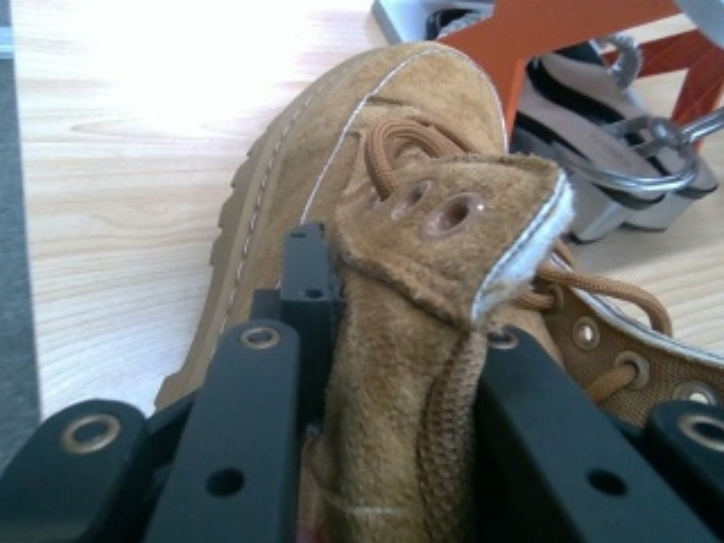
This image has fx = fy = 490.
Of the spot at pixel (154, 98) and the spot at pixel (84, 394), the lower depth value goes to the spot at pixel (84, 394).
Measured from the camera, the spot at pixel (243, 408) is 0.06 meters away.
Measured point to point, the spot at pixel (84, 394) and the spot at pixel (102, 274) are 0.06 meters apart.
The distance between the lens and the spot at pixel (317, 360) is 0.09 meters.
